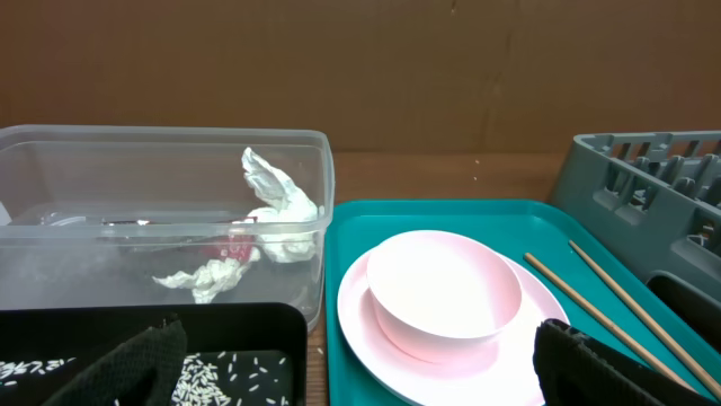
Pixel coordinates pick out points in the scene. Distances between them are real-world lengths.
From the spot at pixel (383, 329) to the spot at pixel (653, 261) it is 28.8 cm.
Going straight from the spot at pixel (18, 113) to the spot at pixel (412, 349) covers 67.4 cm.
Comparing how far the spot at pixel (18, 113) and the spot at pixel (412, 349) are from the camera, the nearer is the spot at pixel (412, 349).
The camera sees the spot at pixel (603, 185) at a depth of 41.2 cm.
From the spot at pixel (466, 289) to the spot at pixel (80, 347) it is 29.9 cm.
